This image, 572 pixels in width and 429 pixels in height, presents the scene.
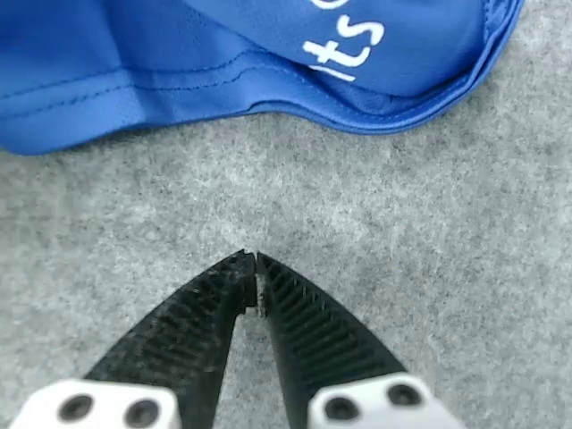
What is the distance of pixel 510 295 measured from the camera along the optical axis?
14.6 cm

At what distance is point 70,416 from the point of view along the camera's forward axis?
0.072 meters

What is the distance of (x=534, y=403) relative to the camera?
14.4 centimetres

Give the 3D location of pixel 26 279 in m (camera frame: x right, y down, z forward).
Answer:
(-0.080, 0.022, 0.127)

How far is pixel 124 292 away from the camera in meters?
0.130

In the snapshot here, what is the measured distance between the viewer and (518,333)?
0.477 ft

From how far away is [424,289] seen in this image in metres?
0.142

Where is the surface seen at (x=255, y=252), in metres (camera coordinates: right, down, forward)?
(-0.009, 0.015, 0.135)

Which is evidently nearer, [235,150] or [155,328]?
[155,328]

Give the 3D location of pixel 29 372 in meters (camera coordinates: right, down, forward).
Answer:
(-0.078, 0.051, 0.126)

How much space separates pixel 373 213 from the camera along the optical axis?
0.462ft

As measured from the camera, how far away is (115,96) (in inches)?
4.94

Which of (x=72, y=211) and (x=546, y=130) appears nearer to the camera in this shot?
(x=72, y=211)

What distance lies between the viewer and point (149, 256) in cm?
13.1

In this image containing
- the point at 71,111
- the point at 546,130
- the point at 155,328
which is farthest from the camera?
the point at 546,130

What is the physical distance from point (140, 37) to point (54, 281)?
3.23 inches

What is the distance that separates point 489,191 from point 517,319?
0.047 m

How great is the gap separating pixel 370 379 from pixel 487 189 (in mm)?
96

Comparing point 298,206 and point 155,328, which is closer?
point 155,328

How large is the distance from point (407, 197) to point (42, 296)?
124mm

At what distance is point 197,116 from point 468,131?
0.096 meters

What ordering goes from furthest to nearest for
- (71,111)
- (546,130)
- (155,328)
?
(546,130), (71,111), (155,328)

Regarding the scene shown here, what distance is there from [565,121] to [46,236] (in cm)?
18.7
